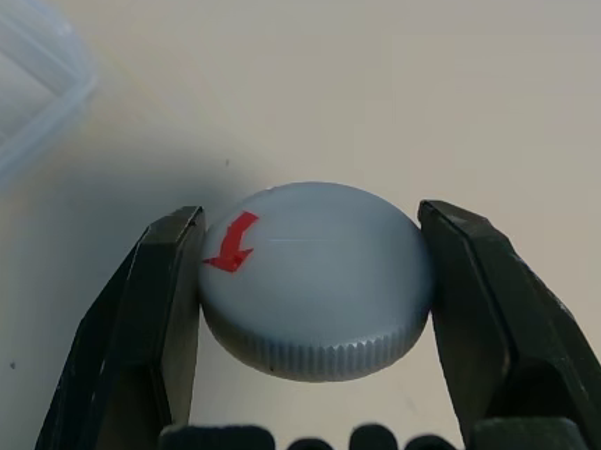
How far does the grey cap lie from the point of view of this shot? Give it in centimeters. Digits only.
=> 10.4
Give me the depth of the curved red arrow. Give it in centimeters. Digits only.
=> 11.3
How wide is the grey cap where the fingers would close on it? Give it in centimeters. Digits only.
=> 4.7
